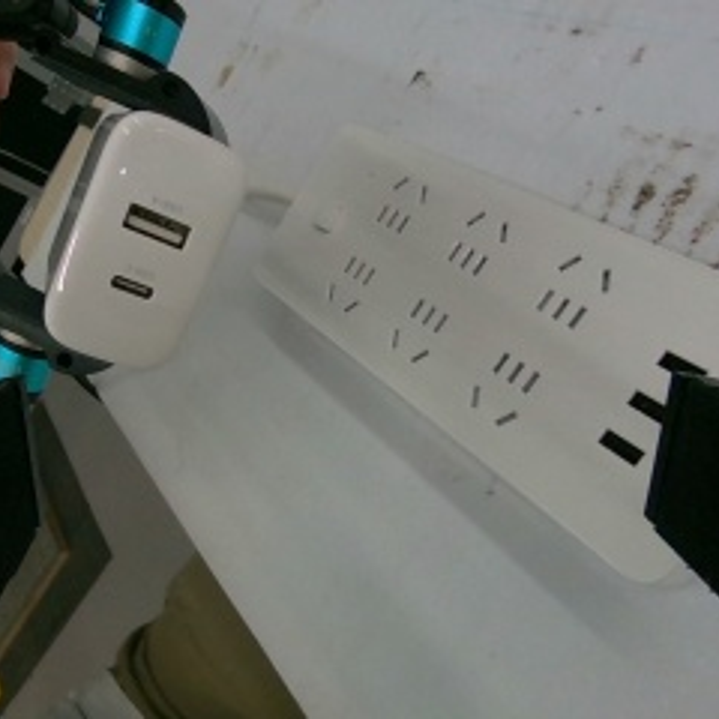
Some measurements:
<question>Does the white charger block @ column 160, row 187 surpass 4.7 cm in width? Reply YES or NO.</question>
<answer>NO</answer>
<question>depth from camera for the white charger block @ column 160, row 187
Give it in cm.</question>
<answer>12.0</answer>
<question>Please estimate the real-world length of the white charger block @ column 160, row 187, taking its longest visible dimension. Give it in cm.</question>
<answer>4.6</answer>
